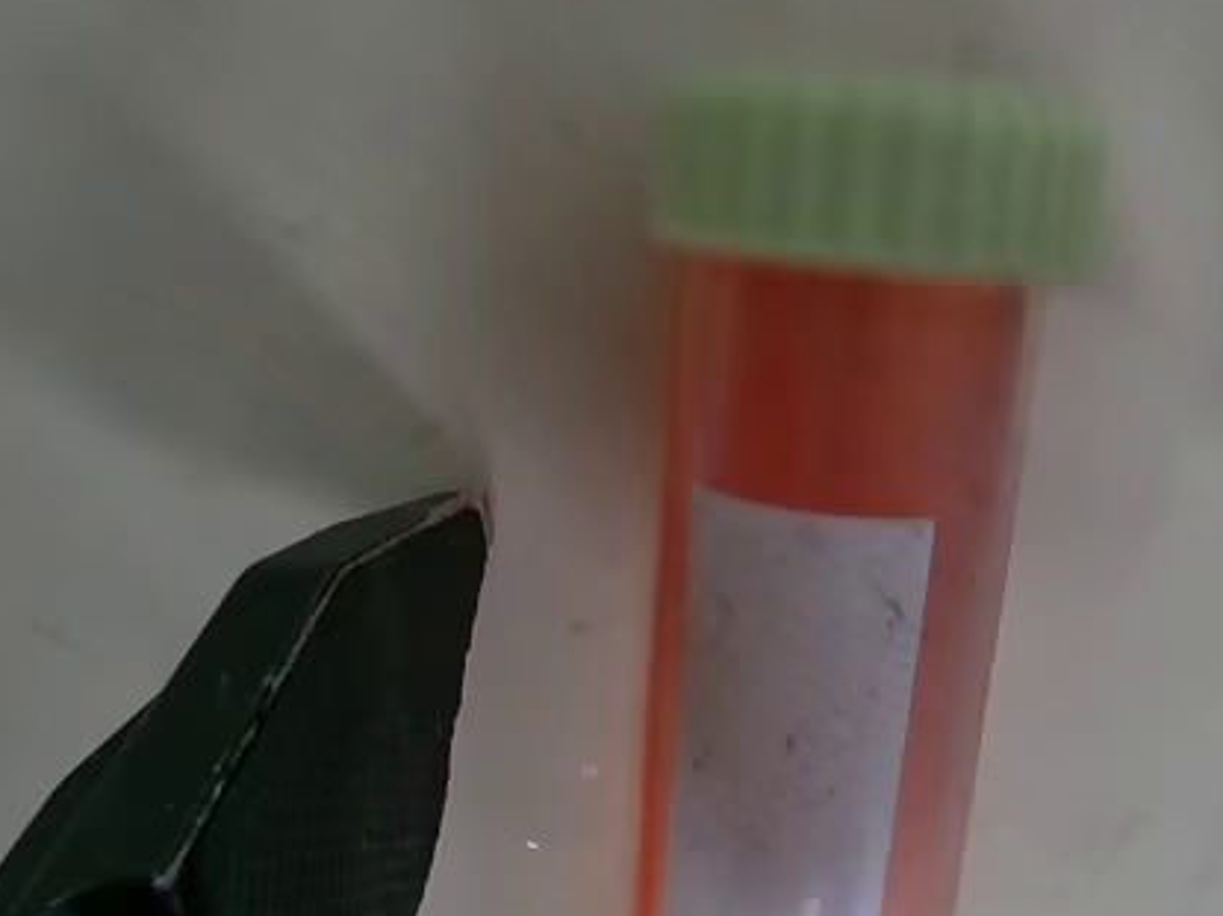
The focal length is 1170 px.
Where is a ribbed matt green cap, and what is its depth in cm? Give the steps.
Position in the image: (850, 175)
Opposite edges: (873, 270), (883, 82)
Apparent size = √((883 − 873)² + (270 − 82)²) = 188 px
True size ≈ 1.3 cm
Depth = focal length × true size ÷ apparent size = 1170 × 1.3 ÷ 188 = 8.1 cm
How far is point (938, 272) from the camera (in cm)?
8.1
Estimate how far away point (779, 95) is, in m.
0.079
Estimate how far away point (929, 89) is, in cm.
8.0
